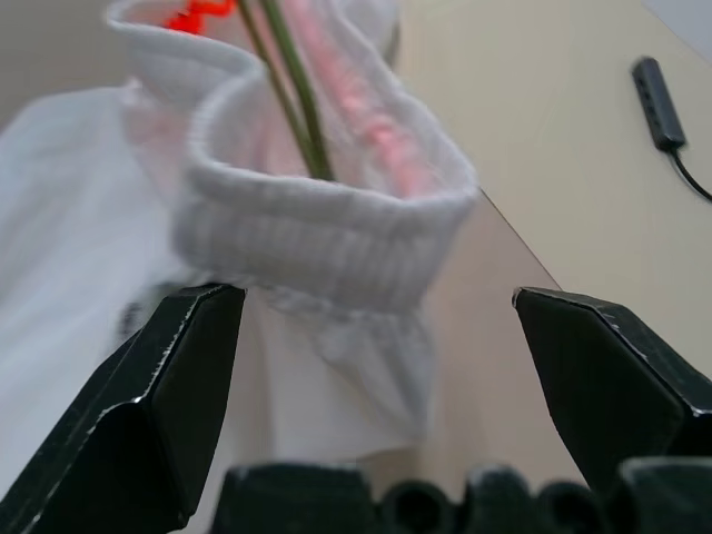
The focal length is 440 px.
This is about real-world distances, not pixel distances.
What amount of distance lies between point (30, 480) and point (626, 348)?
0.082 metres

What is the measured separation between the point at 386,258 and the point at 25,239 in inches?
9.45

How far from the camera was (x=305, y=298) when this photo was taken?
89 millimetres

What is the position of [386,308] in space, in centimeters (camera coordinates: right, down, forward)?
(0.7, 0.9, 9.1)

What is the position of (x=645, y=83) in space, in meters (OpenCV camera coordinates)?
(0.295, -0.181, 0.433)

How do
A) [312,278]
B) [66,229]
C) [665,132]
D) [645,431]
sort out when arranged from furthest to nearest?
[665,132], [66,229], [312,278], [645,431]

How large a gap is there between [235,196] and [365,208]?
2.3 cm

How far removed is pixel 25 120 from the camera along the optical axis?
27.1 centimetres

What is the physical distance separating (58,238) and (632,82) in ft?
1.729

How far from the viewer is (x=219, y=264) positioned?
85mm

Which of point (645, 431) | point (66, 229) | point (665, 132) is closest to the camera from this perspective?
point (645, 431)

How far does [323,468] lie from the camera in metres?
0.054

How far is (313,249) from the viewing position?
3.19 inches

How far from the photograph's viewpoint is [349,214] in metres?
0.077

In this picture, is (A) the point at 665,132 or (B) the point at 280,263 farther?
(A) the point at 665,132

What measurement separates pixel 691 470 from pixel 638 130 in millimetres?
459

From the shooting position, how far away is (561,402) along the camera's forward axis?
3.23 inches

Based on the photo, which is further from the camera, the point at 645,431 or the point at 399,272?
the point at 399,272

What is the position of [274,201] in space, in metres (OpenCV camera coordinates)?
(-0.013, -0.011, 0.076)

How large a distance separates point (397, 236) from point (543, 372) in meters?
0.042

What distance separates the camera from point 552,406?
3.35 inches

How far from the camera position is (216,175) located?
0.240ft

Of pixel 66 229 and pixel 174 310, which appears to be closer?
pixel 174 310
